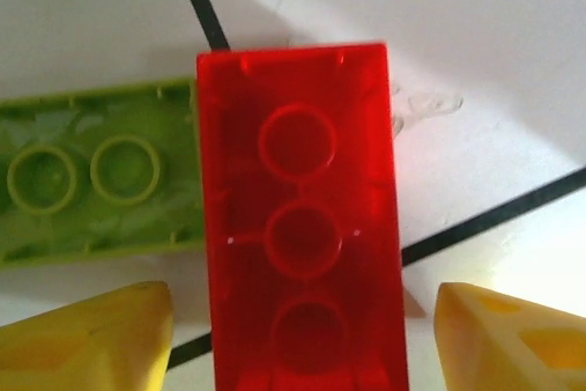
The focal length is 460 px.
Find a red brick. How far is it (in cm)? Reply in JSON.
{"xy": [303, 228], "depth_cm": 8.4}
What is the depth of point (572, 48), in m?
0.10
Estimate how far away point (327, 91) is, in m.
0.08
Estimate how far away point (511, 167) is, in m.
0.10
